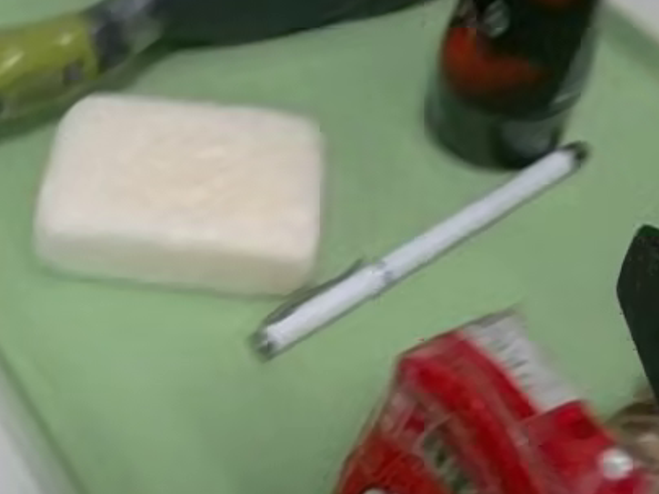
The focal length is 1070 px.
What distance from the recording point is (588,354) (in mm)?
335

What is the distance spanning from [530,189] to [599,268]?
34 millimetres

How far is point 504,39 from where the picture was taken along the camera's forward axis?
333 mm

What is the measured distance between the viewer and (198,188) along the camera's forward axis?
315 mm

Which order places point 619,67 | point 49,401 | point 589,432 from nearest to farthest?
point 589,432, point 49,401, point 619,67

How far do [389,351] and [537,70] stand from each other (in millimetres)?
95

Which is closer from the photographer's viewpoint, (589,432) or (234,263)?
(589,432)

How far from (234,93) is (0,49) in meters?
0.088

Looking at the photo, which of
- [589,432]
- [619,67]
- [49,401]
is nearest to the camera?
[589,432]

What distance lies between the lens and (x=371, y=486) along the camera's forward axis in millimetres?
238

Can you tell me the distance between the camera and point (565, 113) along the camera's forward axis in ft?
1.194

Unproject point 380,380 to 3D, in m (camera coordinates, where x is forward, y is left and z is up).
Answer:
(0.319, -0.014, -0.039)

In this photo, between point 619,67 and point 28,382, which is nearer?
point 28,382

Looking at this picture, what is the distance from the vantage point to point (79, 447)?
289mm

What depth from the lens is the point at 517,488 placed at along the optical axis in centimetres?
19.9

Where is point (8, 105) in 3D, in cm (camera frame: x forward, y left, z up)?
(33.3, 10.3, 4.6)

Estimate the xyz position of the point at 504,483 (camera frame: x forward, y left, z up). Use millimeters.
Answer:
(200, -31, -43)

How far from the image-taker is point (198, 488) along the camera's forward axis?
11.32 inches

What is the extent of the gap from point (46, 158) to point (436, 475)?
19.1 centimetres

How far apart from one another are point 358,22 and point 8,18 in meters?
0.132

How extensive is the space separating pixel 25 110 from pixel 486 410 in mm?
201

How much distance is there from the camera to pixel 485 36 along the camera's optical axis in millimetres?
338

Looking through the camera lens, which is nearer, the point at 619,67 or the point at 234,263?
the point at 234,263
